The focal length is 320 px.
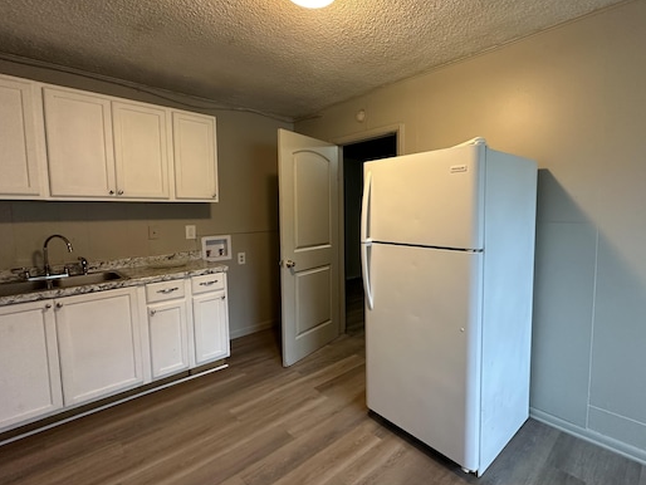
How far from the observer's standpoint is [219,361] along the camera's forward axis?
9.74ft

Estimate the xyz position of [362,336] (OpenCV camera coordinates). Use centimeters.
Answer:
(45, 100, 344)

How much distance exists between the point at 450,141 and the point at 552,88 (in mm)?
683

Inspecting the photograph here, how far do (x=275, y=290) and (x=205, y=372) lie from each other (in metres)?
1.20

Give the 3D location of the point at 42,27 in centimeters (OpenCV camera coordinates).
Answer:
(-159, -124, 200)

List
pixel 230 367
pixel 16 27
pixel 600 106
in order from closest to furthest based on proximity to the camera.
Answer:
1. pixel 600 106
2. pixel 16 27
3. pixel 230 367

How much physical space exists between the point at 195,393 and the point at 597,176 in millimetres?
3022

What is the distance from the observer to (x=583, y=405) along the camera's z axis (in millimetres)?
1757

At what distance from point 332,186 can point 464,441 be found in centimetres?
235

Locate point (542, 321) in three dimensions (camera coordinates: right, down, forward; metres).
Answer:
(1.40, 0.50, 1.91)

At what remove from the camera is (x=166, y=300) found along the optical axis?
254 cm

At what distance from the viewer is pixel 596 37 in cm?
158

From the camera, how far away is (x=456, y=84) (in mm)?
2199

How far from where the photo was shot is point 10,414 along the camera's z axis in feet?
6.74

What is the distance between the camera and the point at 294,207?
9.32 feet

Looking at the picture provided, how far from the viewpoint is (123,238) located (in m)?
2.85

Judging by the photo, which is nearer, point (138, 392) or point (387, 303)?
point (387, 303)

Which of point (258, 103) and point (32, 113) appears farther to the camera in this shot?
point (258, 103)

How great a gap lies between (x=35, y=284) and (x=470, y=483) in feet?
9.79

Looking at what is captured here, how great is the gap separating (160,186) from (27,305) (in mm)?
1118

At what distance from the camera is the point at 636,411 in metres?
1.57

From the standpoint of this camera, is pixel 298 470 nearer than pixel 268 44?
Yes

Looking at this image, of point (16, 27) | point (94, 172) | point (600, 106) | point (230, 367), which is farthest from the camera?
point (230, 367)
